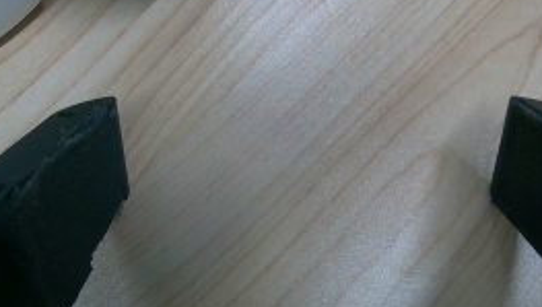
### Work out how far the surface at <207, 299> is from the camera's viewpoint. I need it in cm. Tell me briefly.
Roughly 9.4 centimeters.

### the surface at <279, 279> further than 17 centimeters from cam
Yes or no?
No

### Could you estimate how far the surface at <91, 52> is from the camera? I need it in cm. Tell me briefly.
I'd say 11.6 centimeters.

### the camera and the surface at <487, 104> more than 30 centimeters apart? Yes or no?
No

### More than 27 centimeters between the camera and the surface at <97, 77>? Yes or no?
No

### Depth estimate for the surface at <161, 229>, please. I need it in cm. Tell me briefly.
9.9 centimeters, roughly.

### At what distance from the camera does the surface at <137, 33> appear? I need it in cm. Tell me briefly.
Somewhere near 11.8 centimeters.

